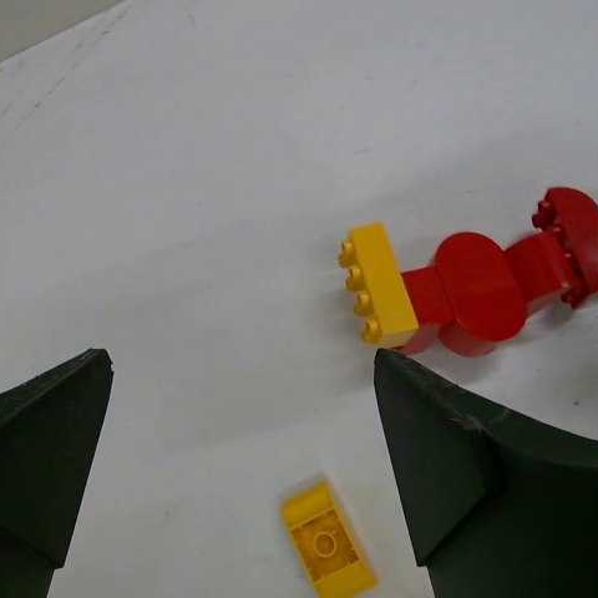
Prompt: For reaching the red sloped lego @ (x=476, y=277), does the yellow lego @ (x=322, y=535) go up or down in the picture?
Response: up

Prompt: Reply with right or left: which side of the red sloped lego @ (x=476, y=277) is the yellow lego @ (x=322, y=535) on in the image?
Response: left

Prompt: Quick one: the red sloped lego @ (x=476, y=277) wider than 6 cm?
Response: no

